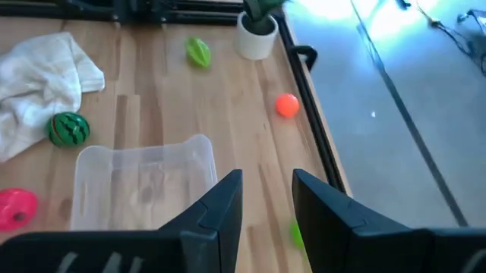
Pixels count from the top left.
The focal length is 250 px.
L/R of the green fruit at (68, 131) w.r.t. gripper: left
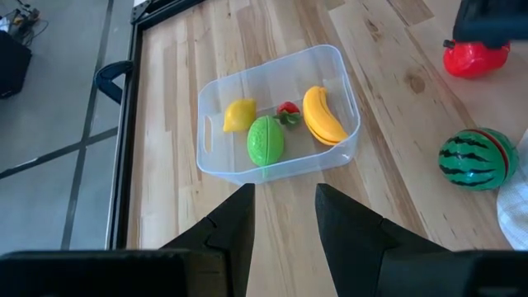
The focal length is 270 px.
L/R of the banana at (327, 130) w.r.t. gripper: right
